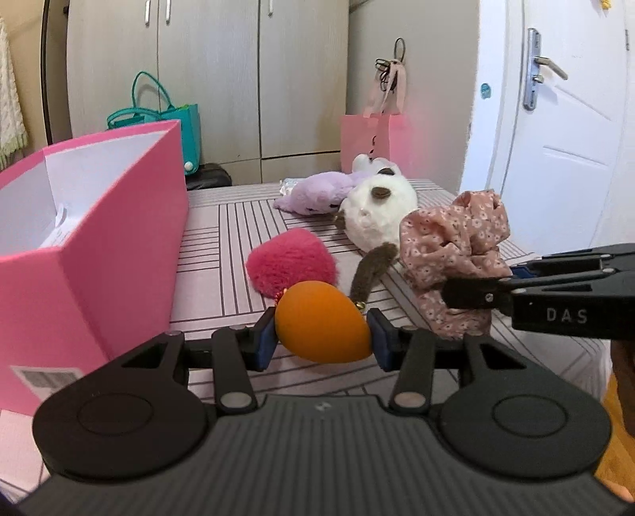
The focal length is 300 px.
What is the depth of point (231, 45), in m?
0.808
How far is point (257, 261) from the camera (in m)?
0.205
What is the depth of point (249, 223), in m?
0.316
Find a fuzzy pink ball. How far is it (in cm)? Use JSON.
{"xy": [294, 257], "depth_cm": 20.2}
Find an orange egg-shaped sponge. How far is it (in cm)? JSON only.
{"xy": [320, 325], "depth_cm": 12.8}
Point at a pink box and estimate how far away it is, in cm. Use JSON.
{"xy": [93, 212], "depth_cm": 8.6}
